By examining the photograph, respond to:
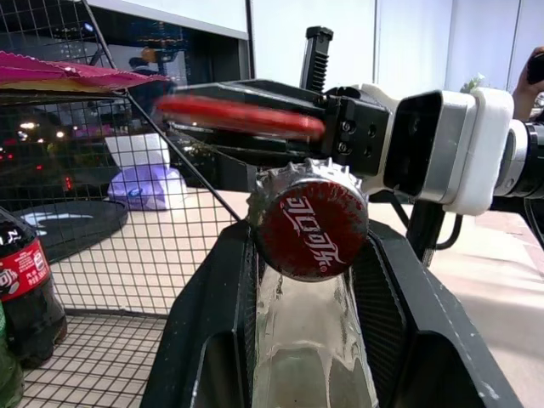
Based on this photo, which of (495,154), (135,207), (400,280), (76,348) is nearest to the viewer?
(400,280)

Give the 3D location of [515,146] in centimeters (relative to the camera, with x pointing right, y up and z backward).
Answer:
(14.9, 3.6, -20.1)

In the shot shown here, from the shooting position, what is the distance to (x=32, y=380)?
257 millimetres

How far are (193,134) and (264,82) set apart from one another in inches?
1.43

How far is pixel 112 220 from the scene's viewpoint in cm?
55.6

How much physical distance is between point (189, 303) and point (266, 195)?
0.03 metres

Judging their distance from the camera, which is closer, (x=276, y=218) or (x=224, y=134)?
(x=276, y=218)

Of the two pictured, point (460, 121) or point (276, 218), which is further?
point (460, 121)

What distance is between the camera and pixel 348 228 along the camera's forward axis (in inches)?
2.96

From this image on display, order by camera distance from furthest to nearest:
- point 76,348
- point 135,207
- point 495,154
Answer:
point 135,207 > point 76,348 > point 495,154

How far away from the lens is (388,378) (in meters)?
0.06

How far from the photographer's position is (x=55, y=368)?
0.27 meters

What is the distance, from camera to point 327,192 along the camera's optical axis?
2.83 inches

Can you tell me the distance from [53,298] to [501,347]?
0.38 meters

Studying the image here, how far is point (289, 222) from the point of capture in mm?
74

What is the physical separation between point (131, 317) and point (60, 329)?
0.193 feet

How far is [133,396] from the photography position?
23.5 centimetres

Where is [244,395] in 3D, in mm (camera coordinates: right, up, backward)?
(-5, -36, -63)

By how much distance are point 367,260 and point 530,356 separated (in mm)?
273

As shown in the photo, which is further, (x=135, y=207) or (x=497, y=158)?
(x=135, y=207)

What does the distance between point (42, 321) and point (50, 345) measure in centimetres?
2.2

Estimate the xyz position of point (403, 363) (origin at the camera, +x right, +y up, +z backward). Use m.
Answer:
(0.024, -0.028, -0.060)

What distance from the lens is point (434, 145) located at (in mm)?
117
